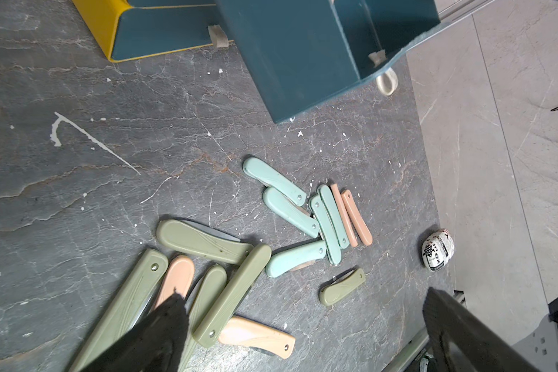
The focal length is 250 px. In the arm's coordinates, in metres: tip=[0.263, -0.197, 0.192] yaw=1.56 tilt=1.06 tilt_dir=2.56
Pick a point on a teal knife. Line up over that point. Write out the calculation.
Teal knife: at (277, 202)
Where the gripper would land: (166, 287)
Gap right in the picture ≈ 0.105 m
Gap up in the picture ≈ 0.085 m
Picture right, in the arm's axes = (cos(yaw), sin(yaw)) = (cos(1.56), sin(1.56)) = (0.011, 1.000)
Picture up, in the arm's axes = (-sin(yaw), cos(yaw)) = (-1.000, 0.011)
Move = gap right × picture right + gap up × picture up = 0.105 × (0.011, 1.000) + 0.085 × (-1.000, 0.011) = (-0.084, 0.106) m
Goal = tip + move = (0.263, -0.197) + (-0.084, 0.106) = (0.179, -0.091) m
Length of the move = √((-0.084)² + 0.106²) = 0.135 m
Lined up before the move (within 0.02 m)? 0.135 ≥ 0.02, so no
